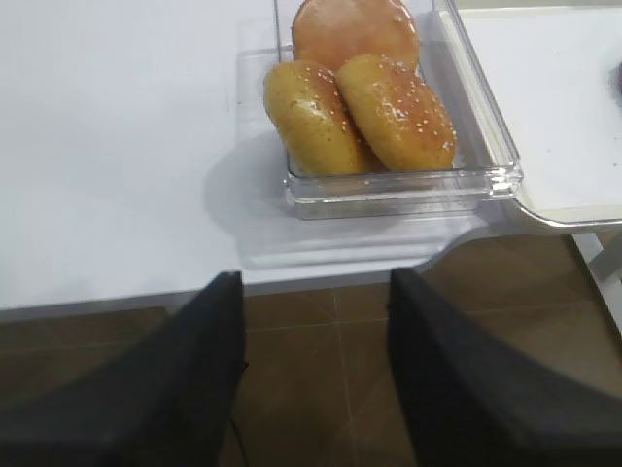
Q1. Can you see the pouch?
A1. no

Q2. Where in the image can you see the worktop?
A2. <118, 127>

Q3. Find the smooth seedless bun and give the pixel.
A3. <355, 32>

Q4. What's the range from the camera to the bun bin located at <486, 157>? Roughly is fine.
A4. 303 millimeters

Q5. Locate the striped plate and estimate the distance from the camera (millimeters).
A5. no striped plate in this image

